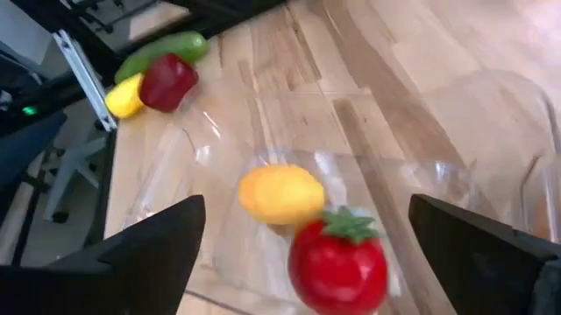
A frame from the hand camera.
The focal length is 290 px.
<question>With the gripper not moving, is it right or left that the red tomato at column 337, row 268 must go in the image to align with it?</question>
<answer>left</answer>
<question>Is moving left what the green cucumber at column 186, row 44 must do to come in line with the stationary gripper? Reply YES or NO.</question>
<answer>NO</answer>
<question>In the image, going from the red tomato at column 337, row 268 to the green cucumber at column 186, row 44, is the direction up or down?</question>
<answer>up</answer>
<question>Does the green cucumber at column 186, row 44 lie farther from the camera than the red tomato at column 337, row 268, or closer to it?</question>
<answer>farther</answer>
